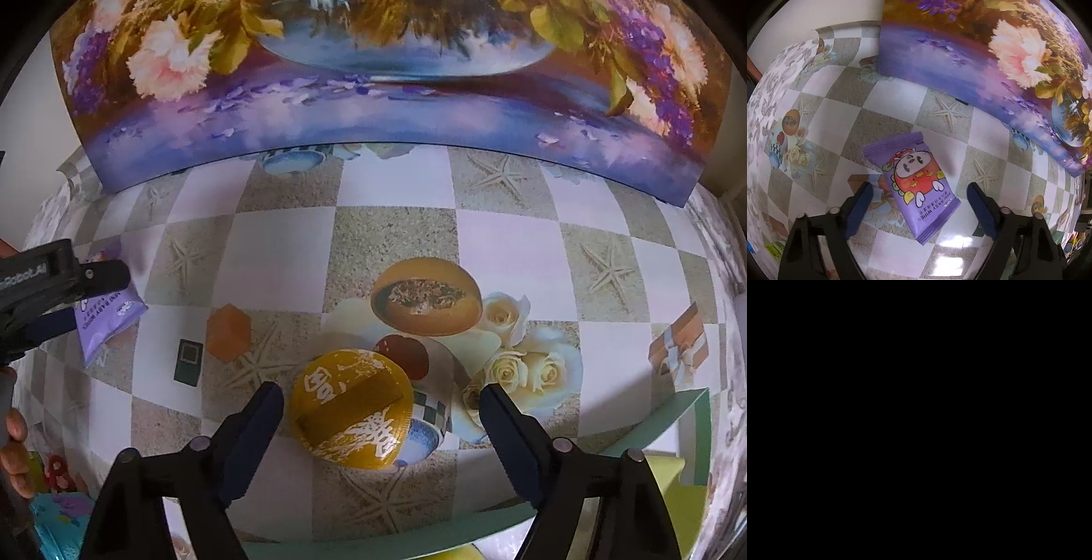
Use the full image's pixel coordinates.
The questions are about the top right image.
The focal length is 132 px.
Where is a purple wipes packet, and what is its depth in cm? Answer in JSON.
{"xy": [917, 185], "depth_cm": 10.2}
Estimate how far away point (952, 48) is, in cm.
10.3
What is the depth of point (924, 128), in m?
0.146
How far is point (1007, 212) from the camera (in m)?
0.063
